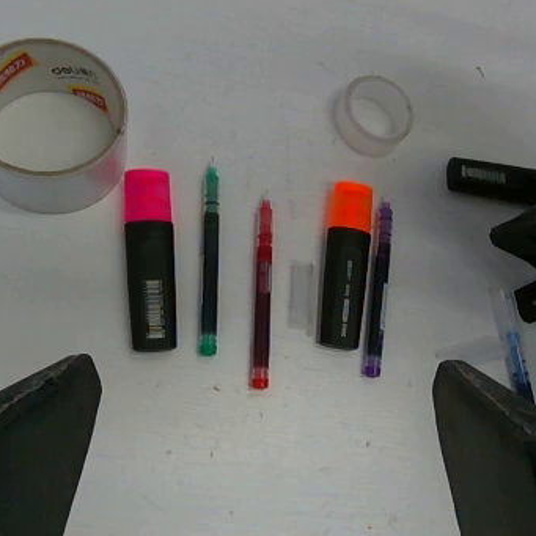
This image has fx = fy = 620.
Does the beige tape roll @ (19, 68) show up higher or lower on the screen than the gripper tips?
higher
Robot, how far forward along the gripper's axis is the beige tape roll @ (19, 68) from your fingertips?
234 mm
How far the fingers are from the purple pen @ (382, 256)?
251 mm
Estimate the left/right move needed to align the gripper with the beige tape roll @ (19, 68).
144 mm to the left
